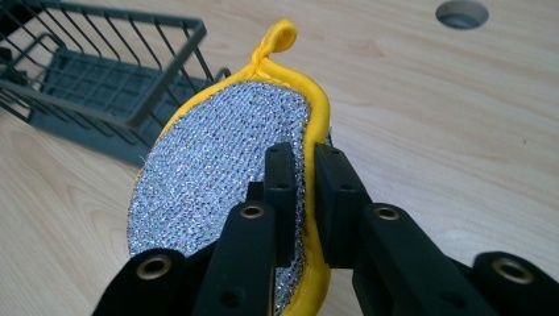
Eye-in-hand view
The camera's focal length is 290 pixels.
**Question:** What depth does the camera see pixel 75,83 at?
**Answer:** The distance between the lens and pixel 75,83 is 31.3 cm.

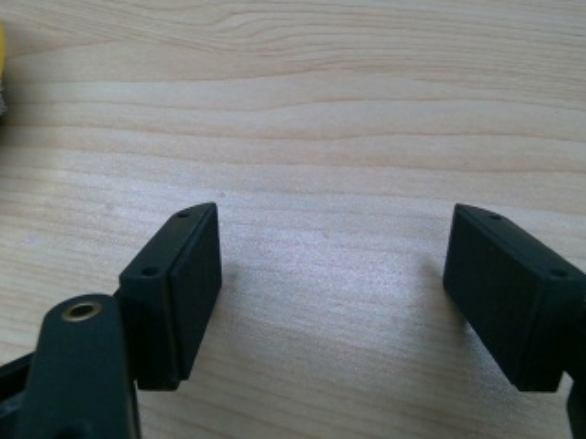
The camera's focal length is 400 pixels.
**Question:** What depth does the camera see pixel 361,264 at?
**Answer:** The distance between the lens and pixel 361,264 is 11.1 cm.

